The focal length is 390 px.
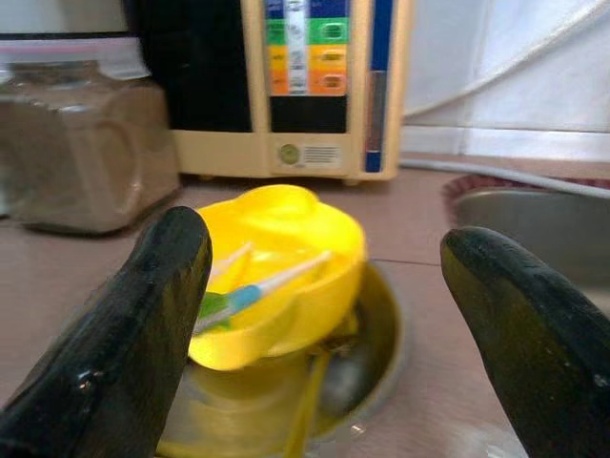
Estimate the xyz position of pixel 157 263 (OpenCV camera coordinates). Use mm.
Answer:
(-29, 7, 74)

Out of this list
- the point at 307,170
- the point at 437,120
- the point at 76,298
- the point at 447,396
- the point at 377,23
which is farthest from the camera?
the point at 437,120

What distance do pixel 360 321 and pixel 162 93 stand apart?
0.882ft

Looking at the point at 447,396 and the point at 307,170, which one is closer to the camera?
the point at 447,396

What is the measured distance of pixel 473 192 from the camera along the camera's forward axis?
1.398 feet

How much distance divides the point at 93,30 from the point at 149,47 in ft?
0.16

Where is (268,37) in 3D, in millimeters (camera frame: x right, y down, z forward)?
(-33, -159, 321)

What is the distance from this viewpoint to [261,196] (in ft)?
0.83

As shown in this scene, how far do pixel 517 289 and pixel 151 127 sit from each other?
321 mm

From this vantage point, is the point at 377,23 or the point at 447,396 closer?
the point at 447,396

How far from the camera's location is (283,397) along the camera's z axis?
17.7 centimetres

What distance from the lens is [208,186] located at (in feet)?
1.33

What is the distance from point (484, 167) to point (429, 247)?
0.612 feet

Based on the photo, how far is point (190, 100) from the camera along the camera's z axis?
0.35 meters

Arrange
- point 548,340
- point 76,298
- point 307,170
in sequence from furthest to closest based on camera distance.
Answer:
point 307,170 → point 76,298 → point 548,340

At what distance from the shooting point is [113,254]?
0.30m

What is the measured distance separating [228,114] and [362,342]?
247mm

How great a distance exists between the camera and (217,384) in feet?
0.61

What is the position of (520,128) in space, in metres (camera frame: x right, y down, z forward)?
(0.268, -0.125, 0.481)

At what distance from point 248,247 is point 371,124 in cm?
17.4

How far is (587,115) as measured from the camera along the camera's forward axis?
46.3 cm

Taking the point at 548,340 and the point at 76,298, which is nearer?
the point at 548,340

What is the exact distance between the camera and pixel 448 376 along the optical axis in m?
0.20
